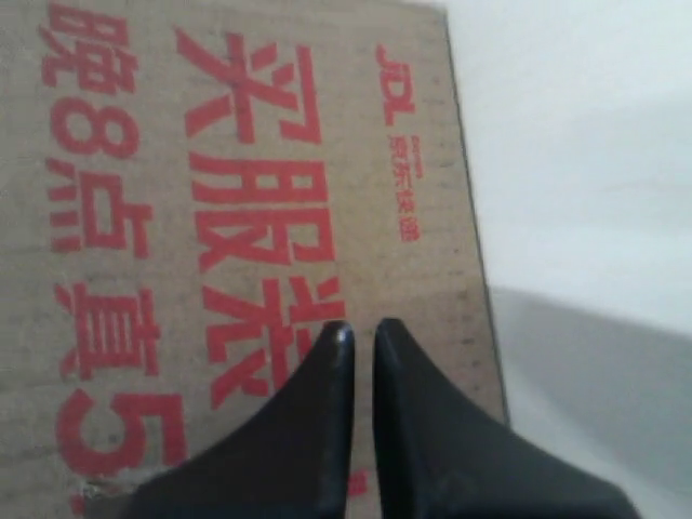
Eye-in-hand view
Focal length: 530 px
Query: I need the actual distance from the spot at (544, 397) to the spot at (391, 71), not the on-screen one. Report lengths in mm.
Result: I get 97 millimetres.
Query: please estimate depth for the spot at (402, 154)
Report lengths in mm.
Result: It's 151 millimetres away.
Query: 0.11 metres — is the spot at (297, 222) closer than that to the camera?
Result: No.
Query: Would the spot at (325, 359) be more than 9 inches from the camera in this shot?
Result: No.
